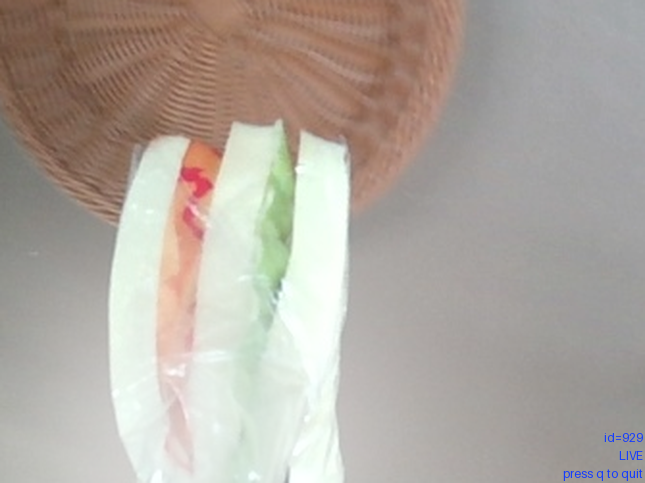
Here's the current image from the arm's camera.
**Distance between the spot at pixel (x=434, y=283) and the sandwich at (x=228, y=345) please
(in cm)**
40.8

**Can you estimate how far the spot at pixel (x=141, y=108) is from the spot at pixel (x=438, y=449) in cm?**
33.4

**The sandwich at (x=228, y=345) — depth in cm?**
13.4

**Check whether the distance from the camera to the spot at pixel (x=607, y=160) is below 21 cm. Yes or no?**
No.

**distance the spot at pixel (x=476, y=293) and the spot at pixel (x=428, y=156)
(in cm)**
10.5

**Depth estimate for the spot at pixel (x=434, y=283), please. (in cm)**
53.1

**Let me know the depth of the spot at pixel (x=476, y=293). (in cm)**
53.0

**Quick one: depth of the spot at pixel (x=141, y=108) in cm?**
49.7

